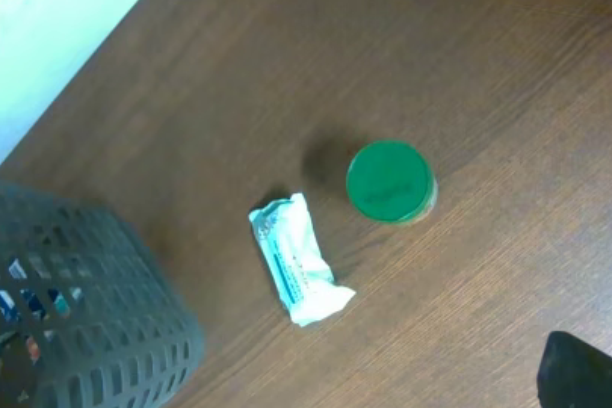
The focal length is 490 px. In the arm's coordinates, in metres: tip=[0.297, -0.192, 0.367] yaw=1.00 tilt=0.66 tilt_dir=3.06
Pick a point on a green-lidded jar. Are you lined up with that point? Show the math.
Green-lidded jar: at (390, 182)
Going straight down, the gripper lands at: (434, 272)
Offset right in the picture ≈ -0.026 m
Offset up in the picture ≈ 0.074 m
Picture right, in the arm's axes = (cos(yaw), sin(yaw)) = (cos(1.00), sin(1.00)) = (0.540, 0.841)
Picture up, in the arm's axes = (-sin(yaw), cos(yaw)) = (-0.841, 0.540)
Move = offset right × picture right + offset up × picture up = -0.026 × (0.540, 0.841) + 0.074 × (-0.841, 0.540) = (-0.076, 0.018) m
Target = tip + move = (0.297, -0.192) + (-0.076, 0.018) = (0.221, -0.174) m
Distance to move = √((-0.076)² + 0.018²) = 0.078 m
Lined up (within 0.02 m)? 0.078 ≥ 0.02, so no
